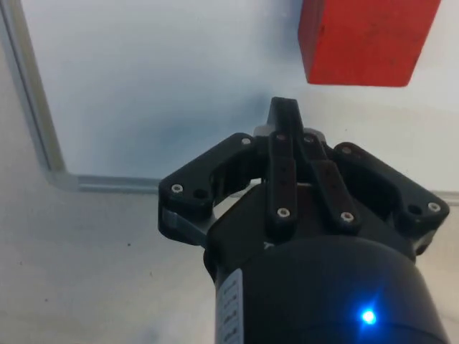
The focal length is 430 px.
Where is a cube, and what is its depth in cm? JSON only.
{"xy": [367, 40], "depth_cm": 19.6}
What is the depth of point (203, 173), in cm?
16.9
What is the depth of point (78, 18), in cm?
24.6
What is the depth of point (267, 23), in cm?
24.8
